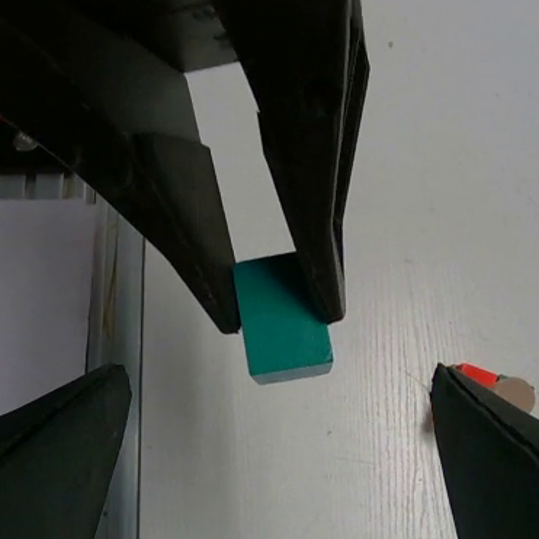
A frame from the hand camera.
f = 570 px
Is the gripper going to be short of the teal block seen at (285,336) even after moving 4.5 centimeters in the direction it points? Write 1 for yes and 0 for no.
0
